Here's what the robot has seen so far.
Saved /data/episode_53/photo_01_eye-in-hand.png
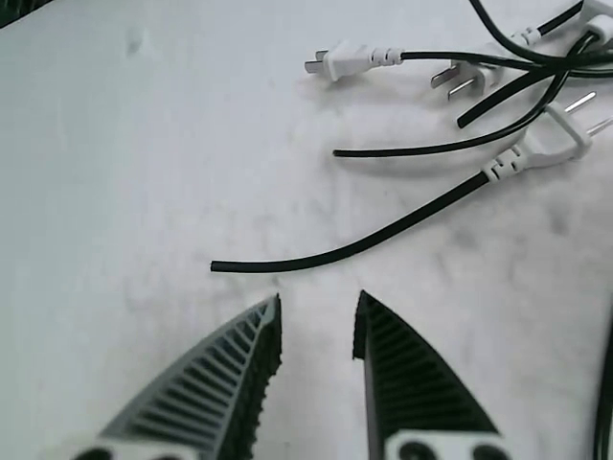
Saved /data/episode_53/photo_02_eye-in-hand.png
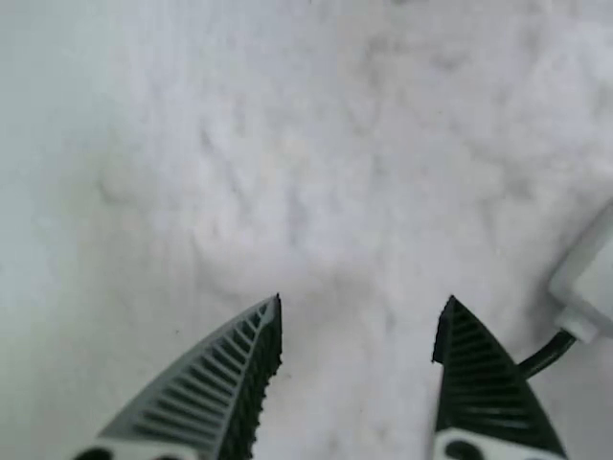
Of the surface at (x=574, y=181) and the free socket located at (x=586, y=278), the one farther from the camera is the surface at (x=574, y=181).
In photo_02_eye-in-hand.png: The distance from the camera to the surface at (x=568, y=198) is 0.152 meters.
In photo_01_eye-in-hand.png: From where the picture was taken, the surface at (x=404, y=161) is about 0.202 meters away.
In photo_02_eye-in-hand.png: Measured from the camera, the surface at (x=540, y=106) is 0.158 meters away.
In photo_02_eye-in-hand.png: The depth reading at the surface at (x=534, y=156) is 0.156 meters.
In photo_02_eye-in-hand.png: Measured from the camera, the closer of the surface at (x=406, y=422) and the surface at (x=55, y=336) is the surface at (x=406, y=422).
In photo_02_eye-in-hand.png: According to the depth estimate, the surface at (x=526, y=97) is 0.159 meters from the camera.
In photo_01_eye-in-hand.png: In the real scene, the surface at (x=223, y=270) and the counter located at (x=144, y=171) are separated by 0.093 meters, point to point.
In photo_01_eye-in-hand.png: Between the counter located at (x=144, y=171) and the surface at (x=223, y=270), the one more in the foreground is the surface at (x=223, y=270).
